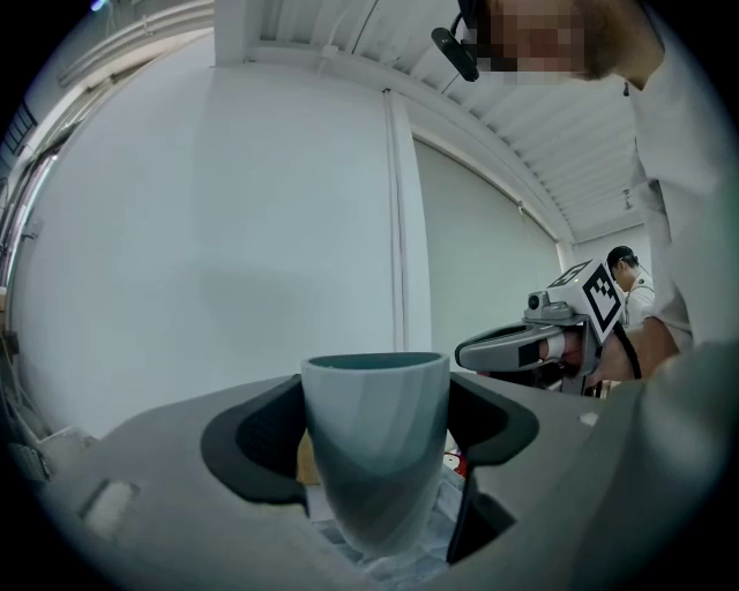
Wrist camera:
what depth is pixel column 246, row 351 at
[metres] 0.36
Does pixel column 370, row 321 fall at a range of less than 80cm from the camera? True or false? True
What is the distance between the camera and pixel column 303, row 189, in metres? 0.48
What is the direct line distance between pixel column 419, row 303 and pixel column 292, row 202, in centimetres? 50
